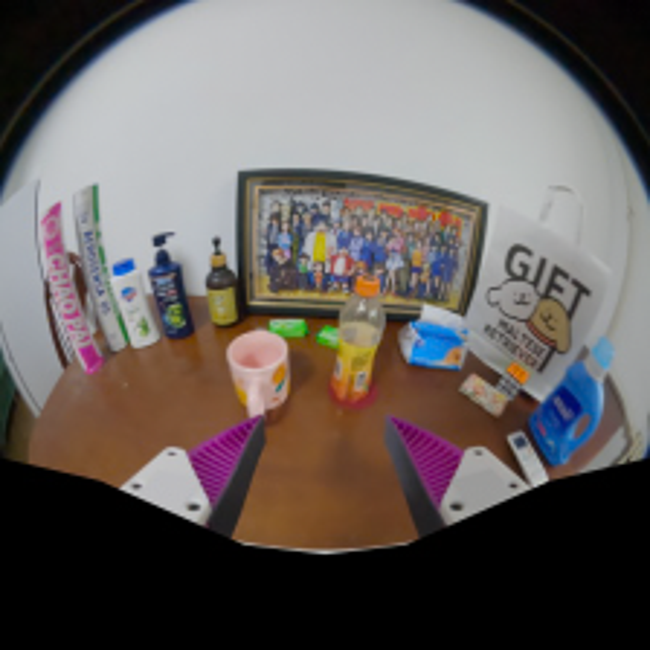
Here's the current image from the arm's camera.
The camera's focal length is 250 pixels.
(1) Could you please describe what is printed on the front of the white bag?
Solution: It has dark lettering, including the word GIFT, along with cartoon dogs.
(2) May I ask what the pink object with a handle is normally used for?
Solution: Holding drinks
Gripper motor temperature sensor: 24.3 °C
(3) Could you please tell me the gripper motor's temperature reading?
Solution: 24.3 °C
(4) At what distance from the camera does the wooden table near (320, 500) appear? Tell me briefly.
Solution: Somewhere near 270 millimetres.
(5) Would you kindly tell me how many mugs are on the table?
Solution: One mug
